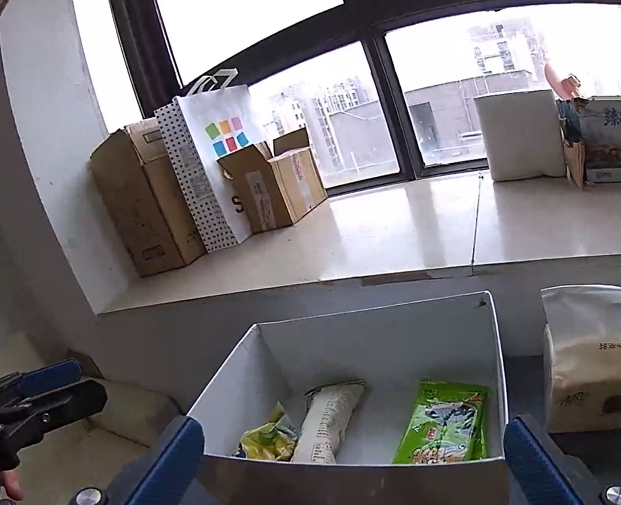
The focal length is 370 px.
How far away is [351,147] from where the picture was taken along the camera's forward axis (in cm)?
100.5

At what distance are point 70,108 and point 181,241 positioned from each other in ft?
1.848

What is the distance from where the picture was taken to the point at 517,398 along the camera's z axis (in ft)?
1.086

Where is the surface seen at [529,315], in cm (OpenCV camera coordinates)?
(25.7, 6.6, 36.9)

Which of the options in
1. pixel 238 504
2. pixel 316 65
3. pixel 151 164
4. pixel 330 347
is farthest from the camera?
pixel 316 65

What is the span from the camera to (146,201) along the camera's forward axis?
0.847 metres

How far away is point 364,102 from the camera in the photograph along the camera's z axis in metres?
0.929

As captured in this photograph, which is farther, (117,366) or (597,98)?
(117,366)

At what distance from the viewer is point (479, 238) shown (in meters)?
0.446

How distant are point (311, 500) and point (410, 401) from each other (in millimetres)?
186

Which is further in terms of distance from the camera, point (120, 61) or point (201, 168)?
point (120, 61)

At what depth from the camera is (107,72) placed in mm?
981

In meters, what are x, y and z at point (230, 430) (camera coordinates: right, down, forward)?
(-0.094, 0.194, 0.365)

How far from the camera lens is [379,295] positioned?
0.455m

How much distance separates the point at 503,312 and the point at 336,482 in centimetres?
28.6

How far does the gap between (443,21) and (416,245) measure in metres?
0.659

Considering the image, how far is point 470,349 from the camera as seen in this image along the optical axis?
0.358m

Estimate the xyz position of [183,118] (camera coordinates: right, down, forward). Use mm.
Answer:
(-301, -324, 786)

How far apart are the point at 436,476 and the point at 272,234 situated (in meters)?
0.715

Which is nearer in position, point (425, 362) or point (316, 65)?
point (425, 362)

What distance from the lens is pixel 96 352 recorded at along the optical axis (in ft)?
3.246

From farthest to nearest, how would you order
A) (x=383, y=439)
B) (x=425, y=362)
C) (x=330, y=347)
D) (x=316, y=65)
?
(x=316, y=65) → (x=330, y=347) → (x=425, y=362) → (x=383, y=439)
